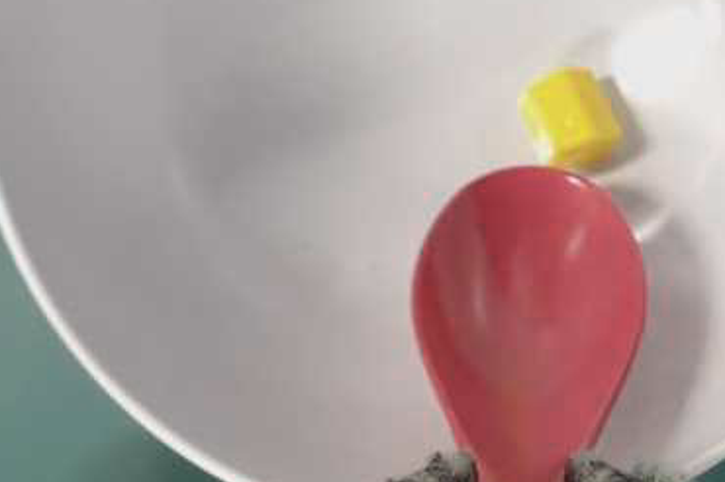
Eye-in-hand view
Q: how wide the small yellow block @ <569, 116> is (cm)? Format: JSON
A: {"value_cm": 1.5}
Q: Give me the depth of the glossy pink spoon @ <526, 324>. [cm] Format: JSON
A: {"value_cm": 19.4}
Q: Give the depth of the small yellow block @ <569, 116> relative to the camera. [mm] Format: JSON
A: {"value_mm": 226}
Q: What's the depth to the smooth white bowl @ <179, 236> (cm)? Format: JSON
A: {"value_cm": 22.2}
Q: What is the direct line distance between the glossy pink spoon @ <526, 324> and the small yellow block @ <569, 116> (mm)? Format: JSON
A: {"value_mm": 51}
